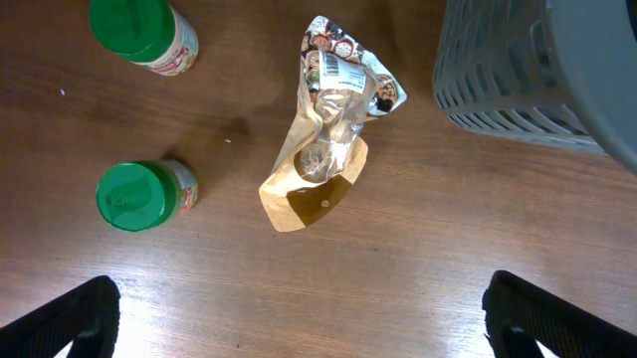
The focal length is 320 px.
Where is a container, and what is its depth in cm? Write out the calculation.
Position in the image: (142, 30)
Edges: (98, 37), (196, 37)
Span in the image = 196 - 98 = 98 px
Actual span: about 9.1 cm
Distance from the camera = focal length * actual span / span in the image = 320 * 9.1 / 98 = 29.7 cm
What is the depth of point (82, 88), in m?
0.37
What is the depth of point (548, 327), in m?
0.07
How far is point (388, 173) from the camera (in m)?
0.37
